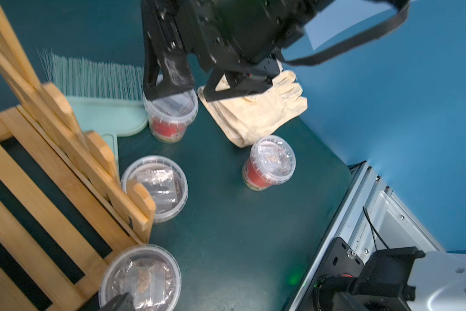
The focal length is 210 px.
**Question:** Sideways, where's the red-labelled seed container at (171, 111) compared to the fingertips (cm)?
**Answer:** 7.5 left

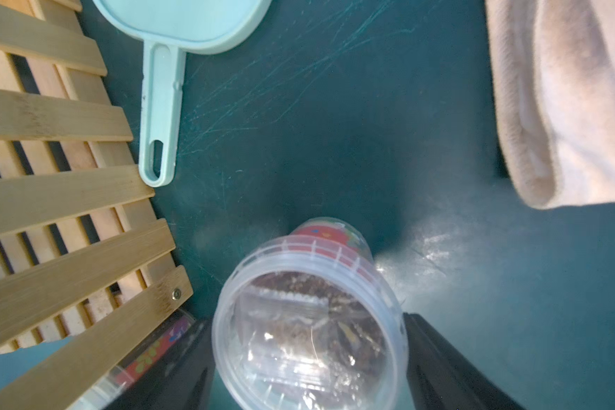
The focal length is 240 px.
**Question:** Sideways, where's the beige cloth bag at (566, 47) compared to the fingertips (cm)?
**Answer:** 10.3 right

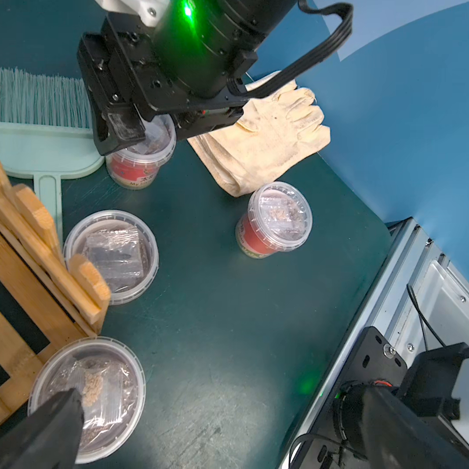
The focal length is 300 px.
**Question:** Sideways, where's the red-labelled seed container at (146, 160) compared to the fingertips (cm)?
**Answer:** 6.1 left

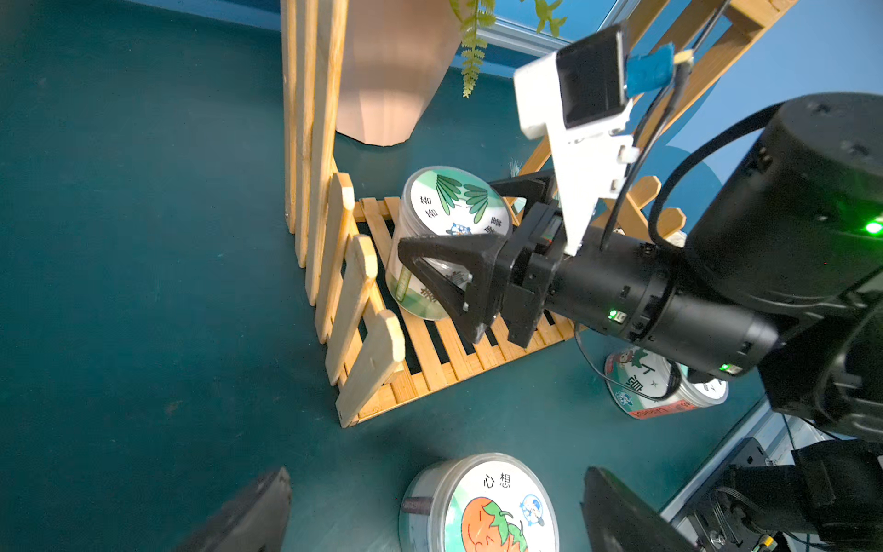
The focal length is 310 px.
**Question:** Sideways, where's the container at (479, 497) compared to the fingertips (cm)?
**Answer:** 2.7 right

